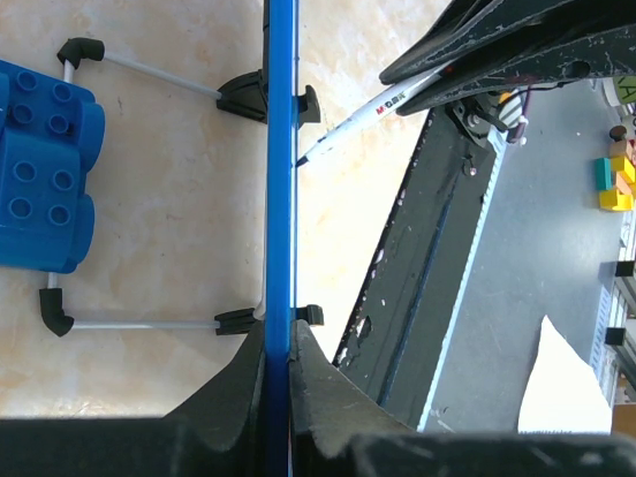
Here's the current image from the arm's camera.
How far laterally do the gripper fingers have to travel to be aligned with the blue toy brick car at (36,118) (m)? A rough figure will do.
left 0.11
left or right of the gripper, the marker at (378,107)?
right
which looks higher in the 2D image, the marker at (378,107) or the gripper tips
the marker at (378,107)
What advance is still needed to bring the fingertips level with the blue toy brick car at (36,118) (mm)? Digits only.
121
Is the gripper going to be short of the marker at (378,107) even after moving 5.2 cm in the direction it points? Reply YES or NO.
YES
